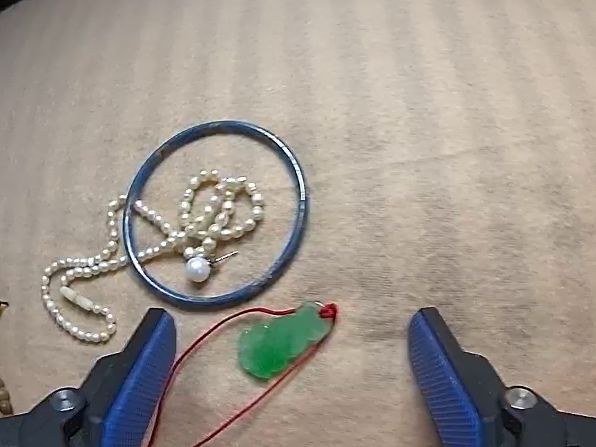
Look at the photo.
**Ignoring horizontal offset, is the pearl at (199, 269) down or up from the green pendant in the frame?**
up

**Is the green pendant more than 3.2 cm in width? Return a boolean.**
false

